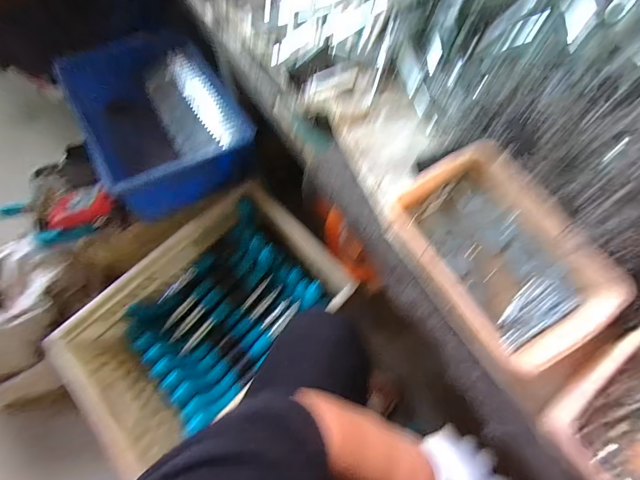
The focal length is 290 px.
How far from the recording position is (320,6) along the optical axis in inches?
16.46

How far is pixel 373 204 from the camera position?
13.55 inches

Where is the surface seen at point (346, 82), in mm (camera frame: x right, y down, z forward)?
(37, -218, 407)

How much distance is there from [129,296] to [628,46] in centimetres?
90.8

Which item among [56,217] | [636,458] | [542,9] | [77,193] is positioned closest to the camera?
[636,458]

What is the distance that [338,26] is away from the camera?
416 millimetres

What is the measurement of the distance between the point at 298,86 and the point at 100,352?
2.306 feet

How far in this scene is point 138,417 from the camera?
597mm

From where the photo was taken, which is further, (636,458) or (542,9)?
(542,9)

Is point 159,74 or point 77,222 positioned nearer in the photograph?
point 77,222

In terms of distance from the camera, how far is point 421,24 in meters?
0.400

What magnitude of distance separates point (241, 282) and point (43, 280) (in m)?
0.432

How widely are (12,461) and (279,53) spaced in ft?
4.716

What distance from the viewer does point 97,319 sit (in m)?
0.635

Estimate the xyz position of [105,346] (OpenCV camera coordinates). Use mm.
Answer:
(-483, 240, 661)

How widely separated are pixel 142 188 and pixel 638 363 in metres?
0.763

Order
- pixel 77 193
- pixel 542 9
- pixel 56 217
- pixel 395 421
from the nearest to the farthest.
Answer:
pixel 542 9 < pixel 56 217 < pixel 77 193 < pixel 395 421

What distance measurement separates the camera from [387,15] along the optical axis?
1.334ft

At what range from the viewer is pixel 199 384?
2.193 feet

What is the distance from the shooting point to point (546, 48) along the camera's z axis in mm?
338

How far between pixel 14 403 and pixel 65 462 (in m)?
0.517

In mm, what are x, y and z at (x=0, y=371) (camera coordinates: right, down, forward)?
(-732, 302, 673)

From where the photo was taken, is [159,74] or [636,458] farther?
[159,74]
